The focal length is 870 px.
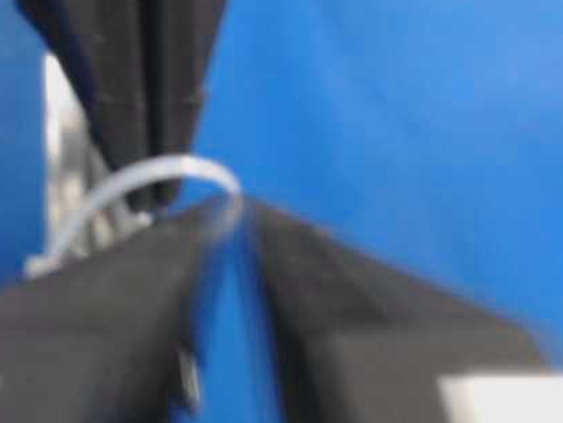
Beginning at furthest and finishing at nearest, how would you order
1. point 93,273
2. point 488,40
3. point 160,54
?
point 488,40 > point 160,54 > point 93,273

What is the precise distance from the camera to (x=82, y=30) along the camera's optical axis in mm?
176

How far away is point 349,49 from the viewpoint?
33.8cm

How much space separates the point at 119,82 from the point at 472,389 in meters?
0.130

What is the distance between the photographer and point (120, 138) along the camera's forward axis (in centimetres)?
18.6

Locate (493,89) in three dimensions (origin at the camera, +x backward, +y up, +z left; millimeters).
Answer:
(-337, 47, -81)

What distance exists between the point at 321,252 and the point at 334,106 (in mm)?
214

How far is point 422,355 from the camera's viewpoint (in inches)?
2.86

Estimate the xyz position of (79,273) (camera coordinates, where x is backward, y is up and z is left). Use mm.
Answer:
(-97, -7, 23)

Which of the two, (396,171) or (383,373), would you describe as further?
(396,171)

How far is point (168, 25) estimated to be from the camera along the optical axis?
184mm

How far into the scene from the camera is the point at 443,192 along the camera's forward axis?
30.3 centimetres

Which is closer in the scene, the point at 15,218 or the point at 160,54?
the point at 160,54

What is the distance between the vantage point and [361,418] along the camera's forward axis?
6.6cm

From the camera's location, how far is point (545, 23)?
36.6 centimetres

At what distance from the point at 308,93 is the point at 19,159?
0.352 ft

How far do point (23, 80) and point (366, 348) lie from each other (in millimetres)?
253

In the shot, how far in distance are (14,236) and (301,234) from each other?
16.4cm

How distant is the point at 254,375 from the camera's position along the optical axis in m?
0.249

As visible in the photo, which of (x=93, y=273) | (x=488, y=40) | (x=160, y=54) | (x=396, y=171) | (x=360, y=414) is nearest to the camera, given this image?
(x=360, y=414)

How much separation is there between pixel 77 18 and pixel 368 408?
13.0 cm

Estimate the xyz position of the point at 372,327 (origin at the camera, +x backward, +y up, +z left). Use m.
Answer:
(-0.078, -0.010, -0.008)

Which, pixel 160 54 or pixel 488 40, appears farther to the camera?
pixel 488 40
